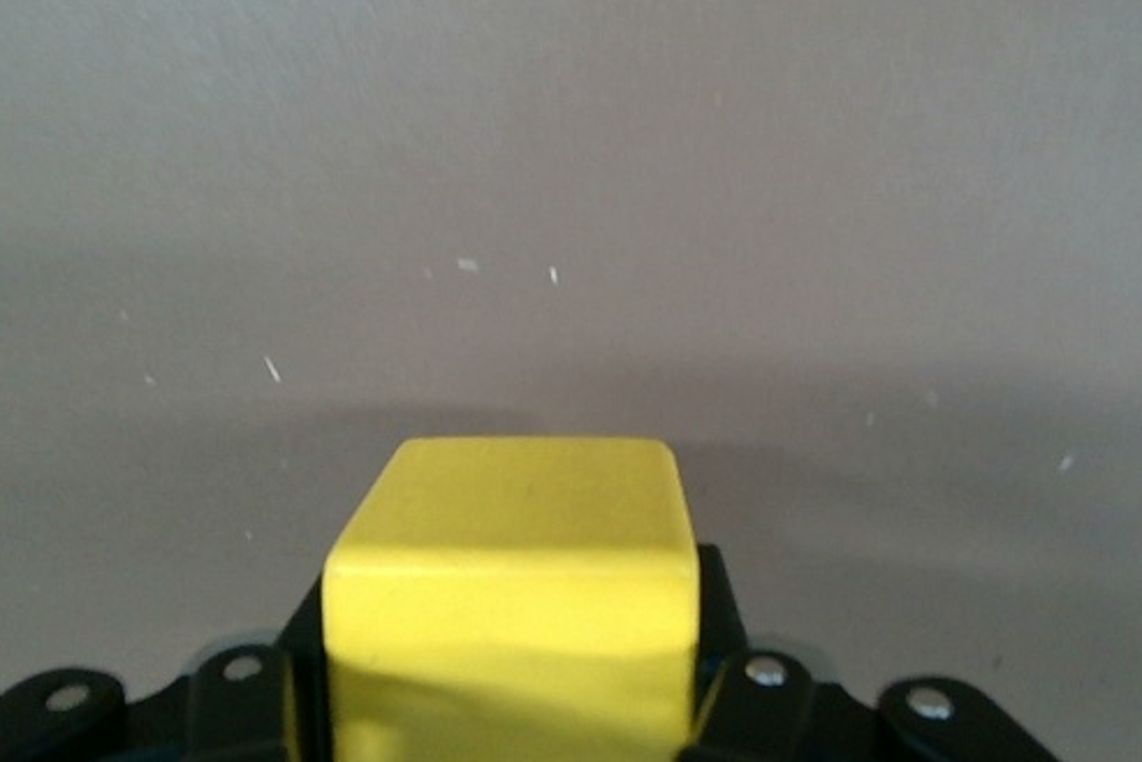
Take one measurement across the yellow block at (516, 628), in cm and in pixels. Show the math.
Actual span ≈ 5.0 cm
Opposite edges: (325, 628), (696, 628)
Span in the image = 696 − 325 = 371 px
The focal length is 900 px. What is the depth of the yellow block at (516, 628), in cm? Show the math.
Distance from the camera = focal length × actual span / span in the image = 900 × 5.0 / 371 = 12.1 cm
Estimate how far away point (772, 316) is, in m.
0.212
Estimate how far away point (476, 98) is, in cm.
20.9
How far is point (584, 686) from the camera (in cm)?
12.2
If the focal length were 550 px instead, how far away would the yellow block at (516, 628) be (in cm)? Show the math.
Distance from the camera = focal length × actual span / span in the image = 550 × 5.0 / 371 = 7.4 cm
